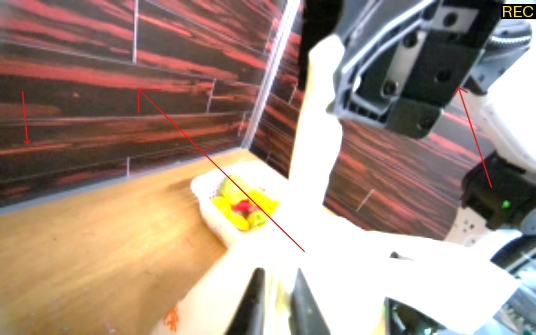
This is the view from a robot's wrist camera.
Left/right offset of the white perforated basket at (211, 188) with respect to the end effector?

left by 15.9 centimeters

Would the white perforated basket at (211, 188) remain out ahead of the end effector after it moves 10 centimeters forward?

yep

